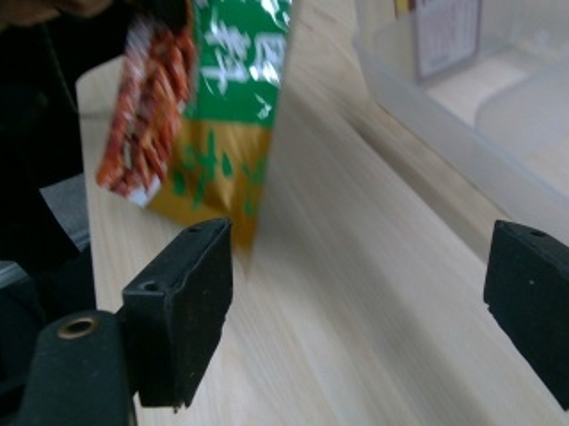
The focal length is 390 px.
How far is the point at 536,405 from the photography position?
0.152 meters

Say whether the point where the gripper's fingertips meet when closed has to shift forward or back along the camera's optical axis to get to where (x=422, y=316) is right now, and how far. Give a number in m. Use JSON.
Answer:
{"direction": "forward", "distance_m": 0.079}

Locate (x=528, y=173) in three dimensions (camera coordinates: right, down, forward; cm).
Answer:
(10.9, -1.8, 16.3)

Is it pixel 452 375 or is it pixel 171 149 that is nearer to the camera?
pixel 452 375

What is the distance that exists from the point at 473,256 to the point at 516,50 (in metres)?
0.201

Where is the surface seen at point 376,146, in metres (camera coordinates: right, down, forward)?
(0.067, -0.048, 0.275)

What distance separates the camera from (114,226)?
0.307m

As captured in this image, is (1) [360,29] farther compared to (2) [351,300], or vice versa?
(1) [360,29]

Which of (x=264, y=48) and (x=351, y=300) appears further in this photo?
(x=351, y=300)

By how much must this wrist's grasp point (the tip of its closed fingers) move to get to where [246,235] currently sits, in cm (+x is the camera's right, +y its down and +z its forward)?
(-3.8, 0.4, 7.8)

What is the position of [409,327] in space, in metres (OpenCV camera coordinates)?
(0.063, 0.058, 0.189)

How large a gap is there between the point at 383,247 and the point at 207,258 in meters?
0.158

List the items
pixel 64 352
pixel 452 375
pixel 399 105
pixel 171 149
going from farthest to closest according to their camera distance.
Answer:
pixel 399 105 > pixel 171 149 > pixel 452 375 > pixel 64 352

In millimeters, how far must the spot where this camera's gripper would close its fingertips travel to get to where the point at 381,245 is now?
118

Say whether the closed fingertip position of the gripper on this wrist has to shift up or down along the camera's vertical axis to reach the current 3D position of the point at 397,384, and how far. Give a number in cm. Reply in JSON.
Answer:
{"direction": "down", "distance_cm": 7.3}

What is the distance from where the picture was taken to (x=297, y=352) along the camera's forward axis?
7.85 inches

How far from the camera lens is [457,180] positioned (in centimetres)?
23.5

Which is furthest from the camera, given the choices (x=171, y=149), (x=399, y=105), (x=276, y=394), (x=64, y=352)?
(x=399, y=105)

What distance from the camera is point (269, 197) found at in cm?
27.6

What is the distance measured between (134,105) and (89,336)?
22.7cm

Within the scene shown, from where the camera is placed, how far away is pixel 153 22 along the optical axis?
0.240 meters

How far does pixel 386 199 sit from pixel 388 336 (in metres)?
0.089

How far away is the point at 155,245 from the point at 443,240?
192 millimetres

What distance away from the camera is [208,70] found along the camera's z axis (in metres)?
0.192

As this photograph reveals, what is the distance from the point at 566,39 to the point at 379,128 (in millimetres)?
149

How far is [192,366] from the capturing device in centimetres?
7.7

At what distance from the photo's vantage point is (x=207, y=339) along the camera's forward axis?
8.4 cm
